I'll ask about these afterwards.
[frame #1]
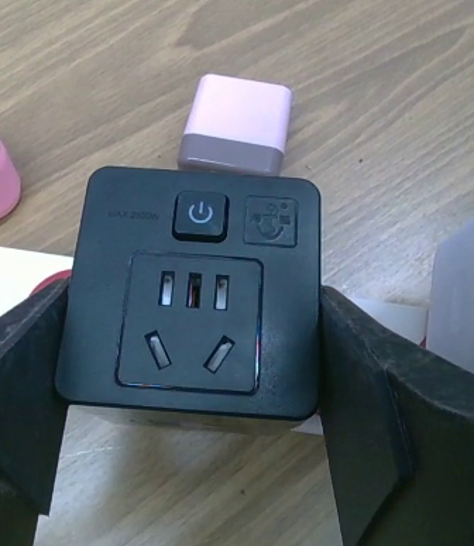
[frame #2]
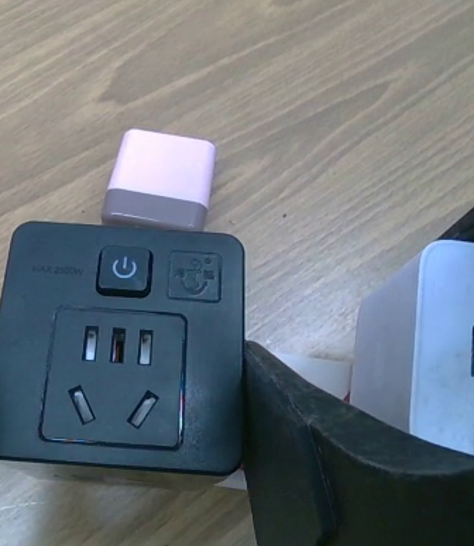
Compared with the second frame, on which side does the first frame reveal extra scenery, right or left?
left

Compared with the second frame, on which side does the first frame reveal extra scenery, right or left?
left

